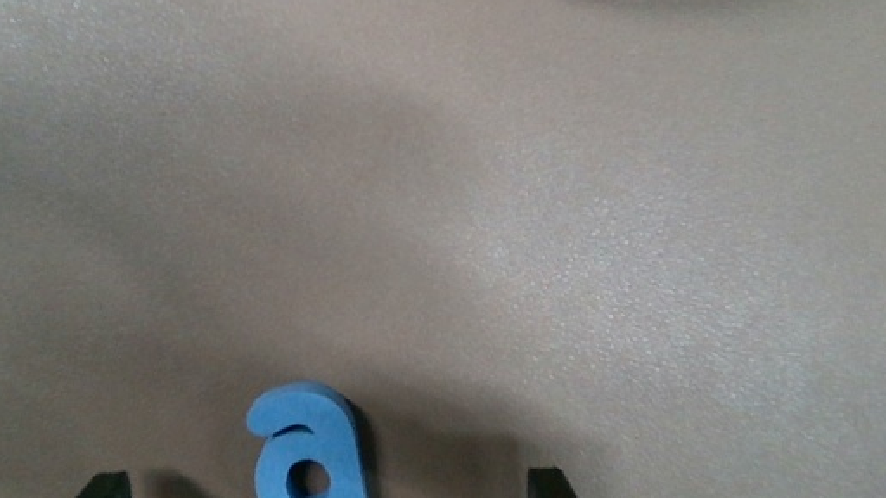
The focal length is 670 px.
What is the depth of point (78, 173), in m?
0.153
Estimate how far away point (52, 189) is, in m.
0.153
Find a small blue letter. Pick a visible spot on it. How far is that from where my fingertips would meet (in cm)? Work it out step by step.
Where the fingertips would meet: at (331, 479), depth: about 16.4 cm
Small blue letter: at (308, 424), depth: about 14.8 cm
Forward = object depth - fingertip depth = 14.8 - 16.4 = -1.6 cm
Right of the fingertips: about -0.4 cm
Down from the fingertips: about -1.8 cm
Distance = sqrt(forward^2 + right^2 + down^2) = sqrt((-1.6)^2 + (-0.4)^2 + (-1.8)^2) = 2.4 cm
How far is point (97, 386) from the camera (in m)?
0.155
